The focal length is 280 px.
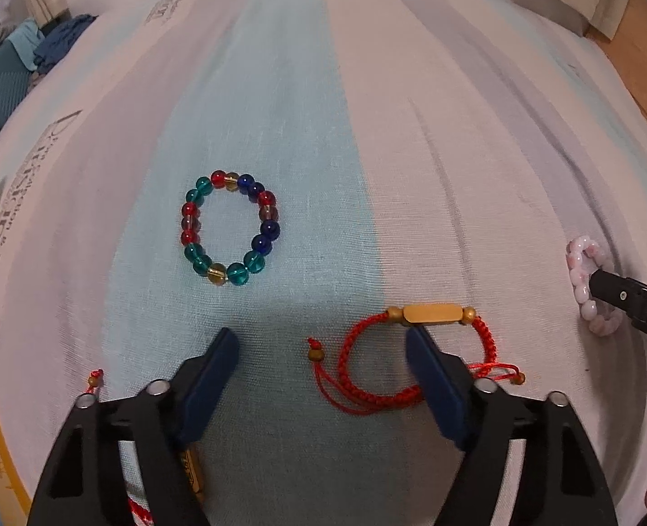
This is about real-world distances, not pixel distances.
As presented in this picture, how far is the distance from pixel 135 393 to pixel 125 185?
13.3cm

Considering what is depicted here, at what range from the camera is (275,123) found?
0.17 meters

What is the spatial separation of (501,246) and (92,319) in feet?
0.75

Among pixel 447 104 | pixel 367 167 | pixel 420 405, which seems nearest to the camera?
pixel 420 405

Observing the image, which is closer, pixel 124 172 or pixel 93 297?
pixel 93 297

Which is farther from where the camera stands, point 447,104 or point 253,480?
point 447,104

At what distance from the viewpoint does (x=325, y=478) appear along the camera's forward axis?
87 mm

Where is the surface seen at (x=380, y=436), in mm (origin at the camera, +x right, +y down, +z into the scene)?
(23, 69, 95)

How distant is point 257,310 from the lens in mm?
118

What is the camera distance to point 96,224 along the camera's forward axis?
0.445ft

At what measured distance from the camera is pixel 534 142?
0.589ft

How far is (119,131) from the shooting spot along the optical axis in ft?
0.58

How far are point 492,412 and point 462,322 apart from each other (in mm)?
58

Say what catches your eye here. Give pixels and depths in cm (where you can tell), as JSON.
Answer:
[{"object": "pink bracelet", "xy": [589, 283]}, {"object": "gold bar", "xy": [433, 314], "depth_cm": 11.1}, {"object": "multicoloured glass bead bracelet", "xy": [230, 229]}]

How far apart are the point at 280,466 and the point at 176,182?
0.531 ft

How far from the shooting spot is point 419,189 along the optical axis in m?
0.15

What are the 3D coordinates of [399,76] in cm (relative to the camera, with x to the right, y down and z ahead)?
(6.9, -16.9, 20.6)

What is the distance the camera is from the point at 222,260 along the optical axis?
128 mm
